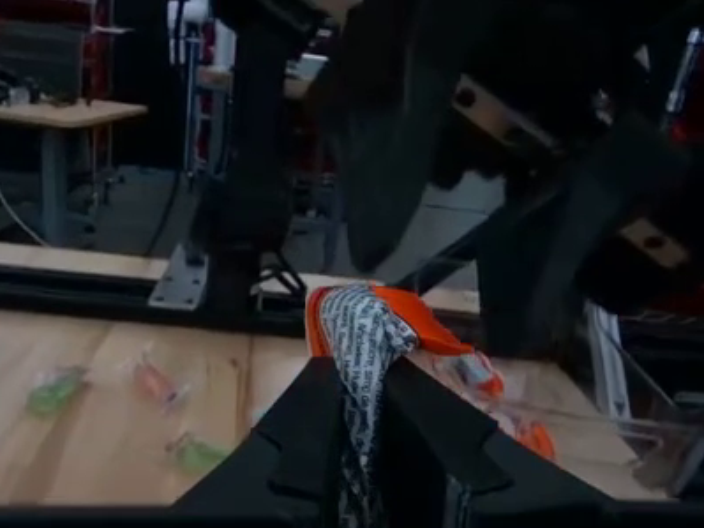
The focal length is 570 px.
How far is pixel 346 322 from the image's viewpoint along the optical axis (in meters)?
0.103

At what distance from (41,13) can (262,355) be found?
10.376 feet

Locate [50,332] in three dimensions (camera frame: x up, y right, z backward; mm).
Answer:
(-66, -290, -520)

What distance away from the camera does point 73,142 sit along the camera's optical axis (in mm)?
2744

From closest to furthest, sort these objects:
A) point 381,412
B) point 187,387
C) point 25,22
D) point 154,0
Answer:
point 381,412, point 187,387, point 25,22, point 154,0

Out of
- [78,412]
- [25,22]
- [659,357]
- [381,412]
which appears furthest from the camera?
[25,22]

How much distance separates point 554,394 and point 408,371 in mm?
520

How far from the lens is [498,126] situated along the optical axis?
0.183 metres

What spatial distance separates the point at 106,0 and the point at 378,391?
3.557 meters

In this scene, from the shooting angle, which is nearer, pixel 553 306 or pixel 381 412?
pixel 381 412

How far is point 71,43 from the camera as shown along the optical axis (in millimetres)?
2651

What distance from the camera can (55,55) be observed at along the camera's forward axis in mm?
2624

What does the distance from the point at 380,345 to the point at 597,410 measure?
53.6 cm

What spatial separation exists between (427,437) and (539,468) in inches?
0.54

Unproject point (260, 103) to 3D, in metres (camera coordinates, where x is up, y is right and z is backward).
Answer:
(0.143, -0.083, -0.509)

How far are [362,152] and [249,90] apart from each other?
1.268 feet

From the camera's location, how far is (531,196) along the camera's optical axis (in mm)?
178

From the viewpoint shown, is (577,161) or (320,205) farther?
(320,205)

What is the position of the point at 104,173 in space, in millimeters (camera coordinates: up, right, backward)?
(546, -1499, -3348)

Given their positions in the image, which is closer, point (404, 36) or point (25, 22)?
point (404, 36)

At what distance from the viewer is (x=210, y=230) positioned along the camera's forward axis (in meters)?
0.542

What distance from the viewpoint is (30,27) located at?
2.593 metres

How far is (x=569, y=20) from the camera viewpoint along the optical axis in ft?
0.566
